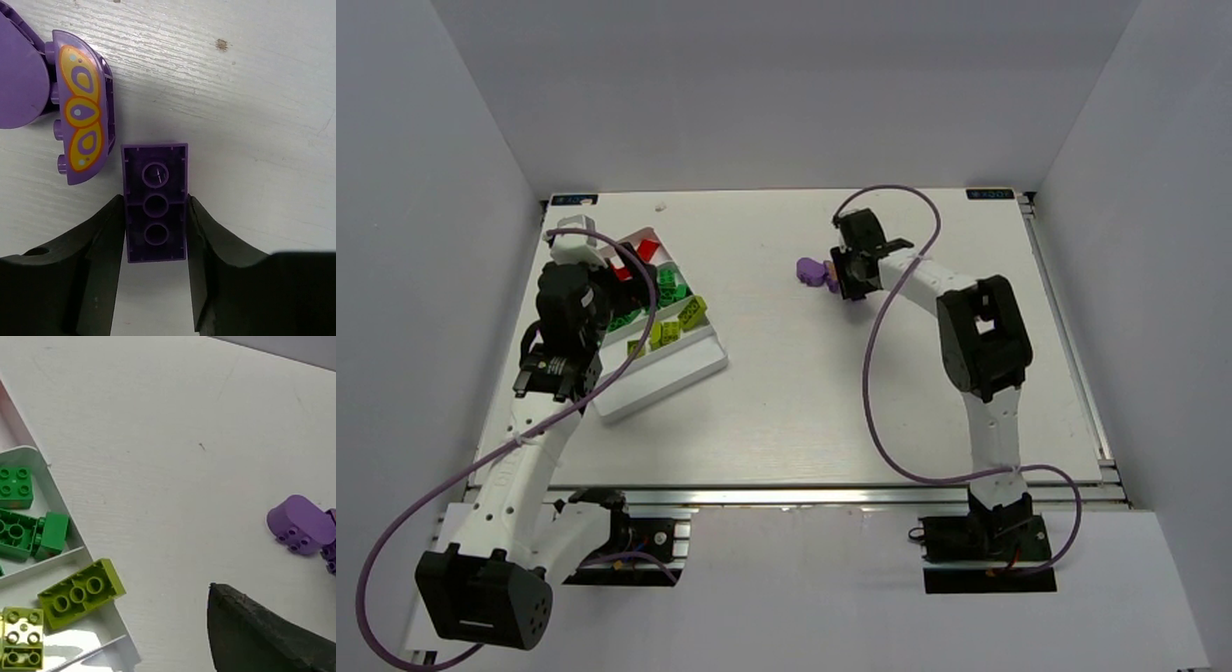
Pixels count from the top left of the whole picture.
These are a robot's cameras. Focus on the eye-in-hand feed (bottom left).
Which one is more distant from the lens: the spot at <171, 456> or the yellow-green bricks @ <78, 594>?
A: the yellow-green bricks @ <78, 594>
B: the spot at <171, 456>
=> B
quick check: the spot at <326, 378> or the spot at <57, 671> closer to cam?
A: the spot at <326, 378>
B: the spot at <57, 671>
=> B
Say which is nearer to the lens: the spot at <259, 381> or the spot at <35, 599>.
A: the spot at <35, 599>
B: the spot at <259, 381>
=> A
